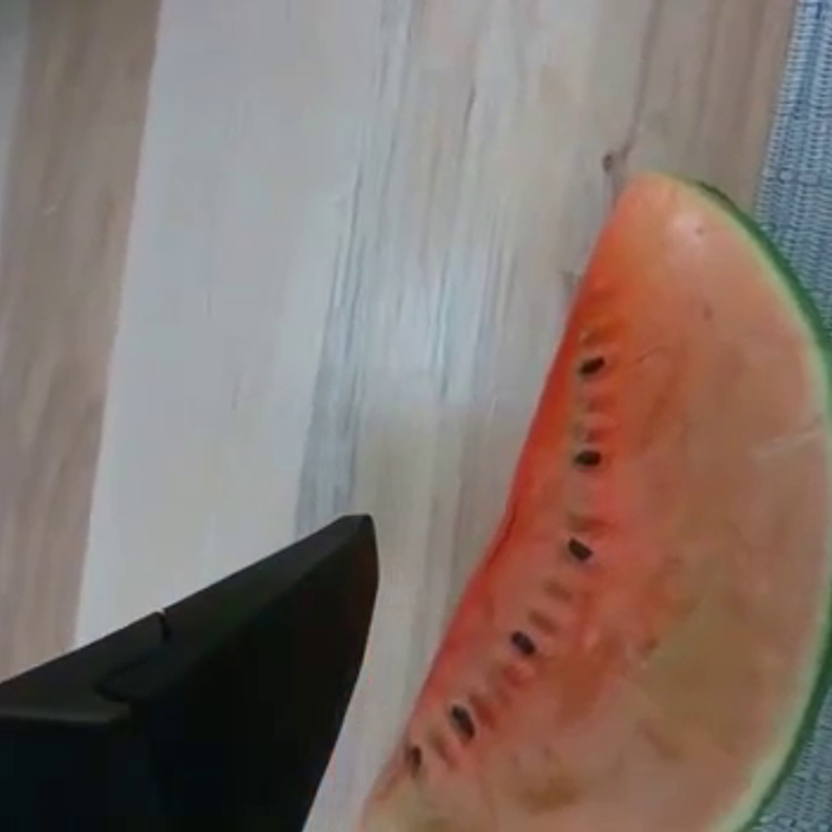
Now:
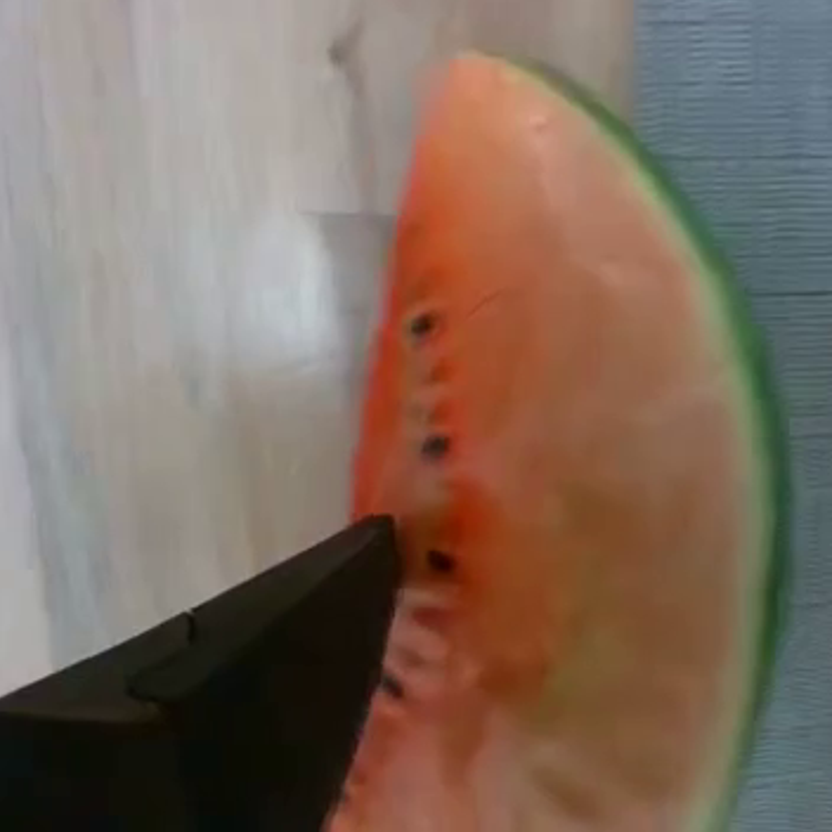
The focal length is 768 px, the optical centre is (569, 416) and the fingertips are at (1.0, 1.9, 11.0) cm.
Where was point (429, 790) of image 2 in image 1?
[545, 733]
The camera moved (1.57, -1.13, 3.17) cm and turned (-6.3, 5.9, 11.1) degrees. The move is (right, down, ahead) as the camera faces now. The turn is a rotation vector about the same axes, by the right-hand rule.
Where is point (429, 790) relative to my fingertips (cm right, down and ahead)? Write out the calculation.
In image 1: (545, 733)
Lens distortion: small
Without the rotation = (545, 733) rotated by (6.3, -5.9, -11.1) degrees = (520, 646)
Shift in y = 646 − 790 = -144 px
Pixels from centre = 646 − 416 = 230 px
Depth = (focal length × move down − pixels from centre × move ahead) ÷ shift = (768 × (-1.13) − 230 × 3.17) ÷ (-144) = (-867.84 − 729.1) ÷ (-144) = -1596.94 ÷ (-144) = 11.1 cm
Right of the camera = (x − centre x) × depth ÷ focal length = (429 − 569) × 11.1 ÷ 768 = -2.0 cm
Down from the camera = (y − centre y) × depth ÷ focal length = (790 − 416) × 11.1 ÷ 768 = 5.4 cm
Offset = (right, down, depth) − fingertips = (-2.0, 5.4, 11.1) − (1.0, 1.9, 11.0) = (-3.0, 3.5, 0.1) cm
Between the fingers? no
